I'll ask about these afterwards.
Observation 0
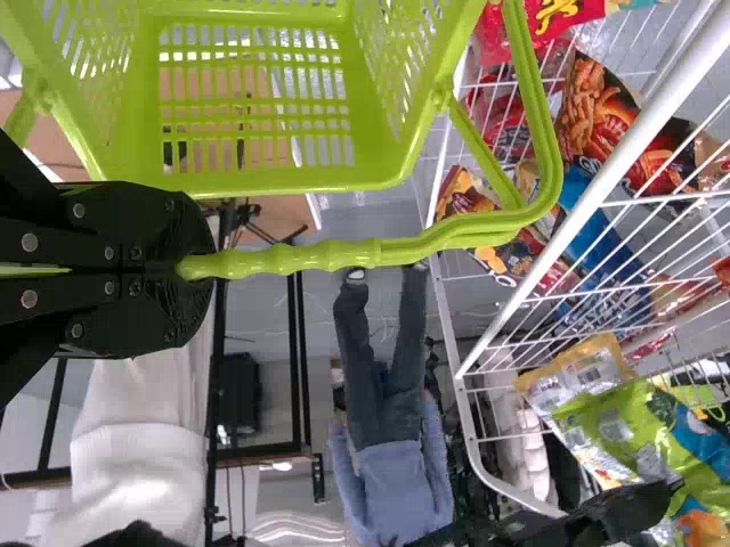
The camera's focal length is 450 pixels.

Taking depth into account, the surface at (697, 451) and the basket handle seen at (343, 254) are 47.6 cm apart.
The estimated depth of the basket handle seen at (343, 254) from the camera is 18.1 cm.
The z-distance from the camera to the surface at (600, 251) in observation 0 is 56.7 cm.
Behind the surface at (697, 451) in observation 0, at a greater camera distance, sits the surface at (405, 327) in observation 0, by 166.0 cm.
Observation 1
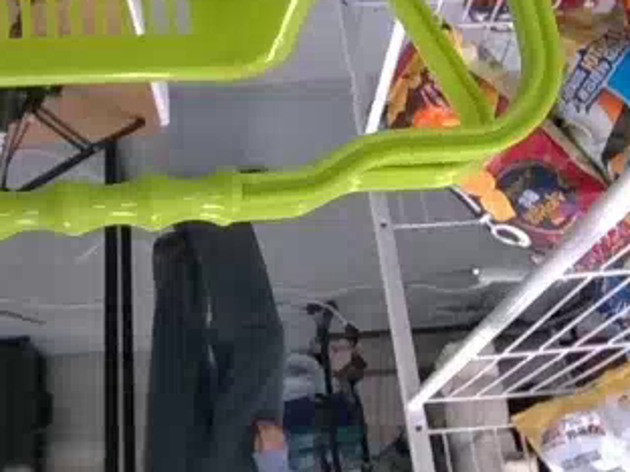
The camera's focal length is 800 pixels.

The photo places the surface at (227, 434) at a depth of 179.1 cm.
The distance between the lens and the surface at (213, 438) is 179.1 cm.
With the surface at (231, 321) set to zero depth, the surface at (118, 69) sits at -159.9 cm.
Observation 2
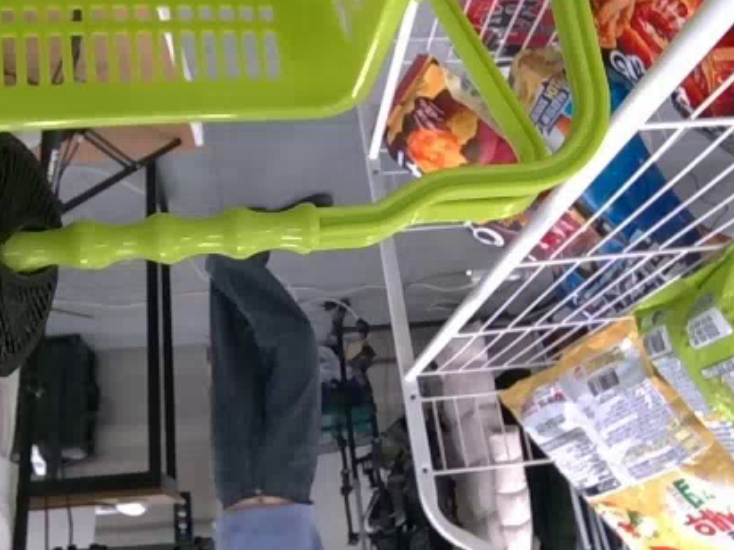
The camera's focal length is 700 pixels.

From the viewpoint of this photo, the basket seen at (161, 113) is 30.5 cm away.
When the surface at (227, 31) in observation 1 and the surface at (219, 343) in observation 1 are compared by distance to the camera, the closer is the surface at (227, 31) in observation 1.
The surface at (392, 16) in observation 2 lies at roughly 29.4 cm from the camera.
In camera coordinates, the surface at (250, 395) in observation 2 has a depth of 159.7 cm.
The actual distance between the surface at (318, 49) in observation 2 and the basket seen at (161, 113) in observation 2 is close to 8.5 cm.
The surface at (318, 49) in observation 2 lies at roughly 33.8 cm from the camera.
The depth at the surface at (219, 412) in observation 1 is 181.8 cm.
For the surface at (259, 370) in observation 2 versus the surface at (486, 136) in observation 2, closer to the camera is the surface at (486, 136) in observation 2.
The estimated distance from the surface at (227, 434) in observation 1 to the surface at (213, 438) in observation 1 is 3.4 cm.
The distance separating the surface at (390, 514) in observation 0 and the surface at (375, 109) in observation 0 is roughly 170.0 cm.
